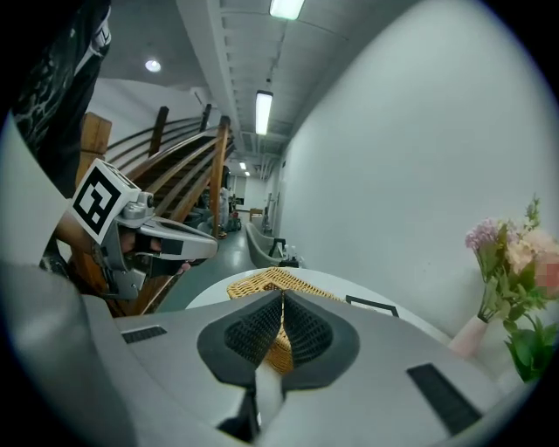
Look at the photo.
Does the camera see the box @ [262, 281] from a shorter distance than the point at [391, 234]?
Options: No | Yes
Yes
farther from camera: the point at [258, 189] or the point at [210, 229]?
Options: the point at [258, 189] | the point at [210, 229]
the point at [258, 189]
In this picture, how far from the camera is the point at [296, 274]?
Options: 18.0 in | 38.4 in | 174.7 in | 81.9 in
18.0 in
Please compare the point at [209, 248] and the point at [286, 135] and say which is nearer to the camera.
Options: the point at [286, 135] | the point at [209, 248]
the point at [209, 248]
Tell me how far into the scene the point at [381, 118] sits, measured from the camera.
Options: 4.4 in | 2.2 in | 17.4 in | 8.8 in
17.4 in
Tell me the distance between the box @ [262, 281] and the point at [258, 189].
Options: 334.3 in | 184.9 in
184.9 in
